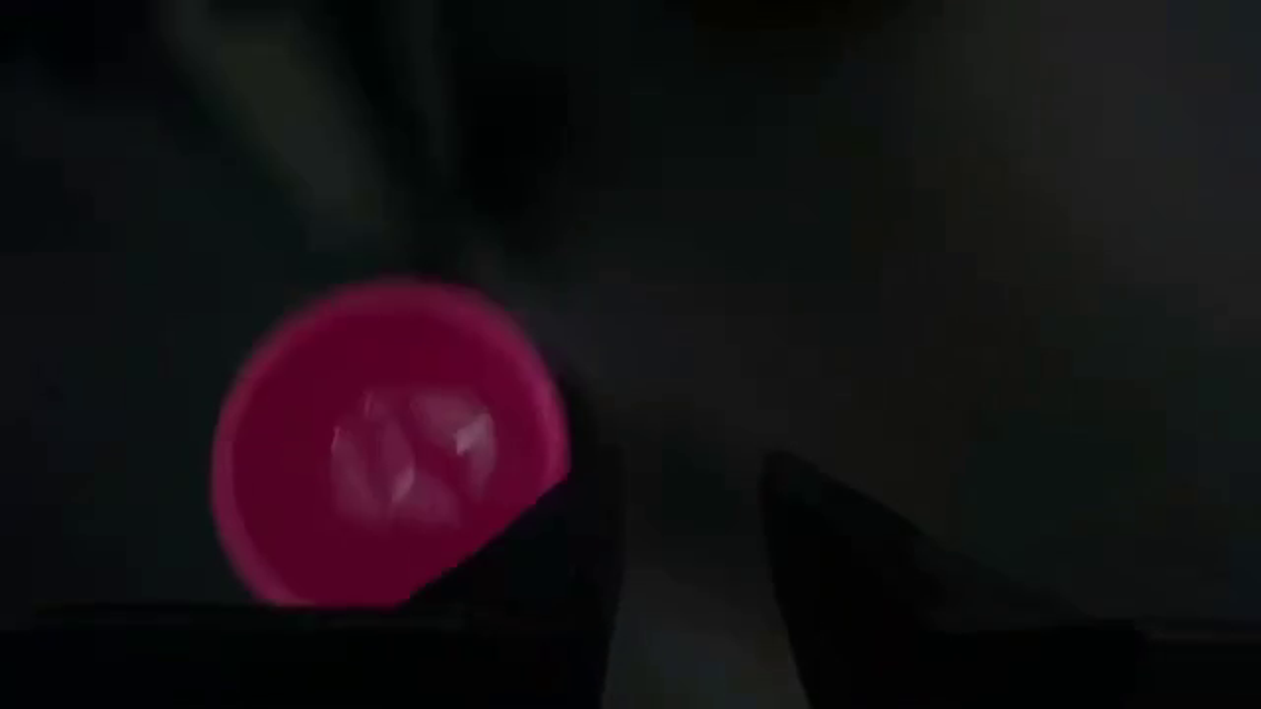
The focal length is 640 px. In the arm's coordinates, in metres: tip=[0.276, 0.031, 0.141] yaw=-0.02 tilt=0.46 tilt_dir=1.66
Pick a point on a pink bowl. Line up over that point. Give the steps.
Pink bowl: at (391, 442)
Where the gripper would land: (682, 442)
Gap right in the image: about -0.110 m
Gap up in the image: about -0.001 m
Image right, in the arm's axes = (cos(yaw), sin(yaw)) = (cos(-0.02), sin(-0.02)) = (1.000, -0.020)
Image up, in the arm's axes = (-sin(yaw), cos(yaw)) = (0.020, 1.000)
Move = gap right * image right + gap up * image up = -0.110 * (1.000, -0.020) + (-0.001) * (0.020, 1.000) = (-0.110, 0.001) m
Target = tip + move = (0.276, 0.031) + (-0.110, 0.001) = (0.166, 0.032) m
Length of the move = sqrt((-0.110)^2 + 0.001^2) = 0.110 m
Lined up to begin with (within 0.02 m)? 0.110 >= 0.02, so no
